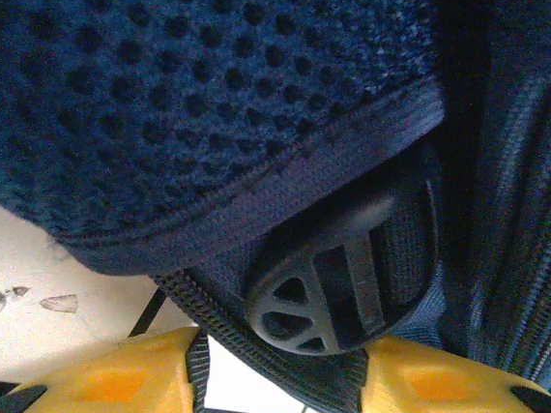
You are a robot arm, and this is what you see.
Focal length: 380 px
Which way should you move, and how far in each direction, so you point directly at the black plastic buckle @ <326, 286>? The move is 0.9 cm right and 2.9 cm up.
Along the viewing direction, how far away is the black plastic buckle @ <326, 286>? 6.8 cm from the camera.
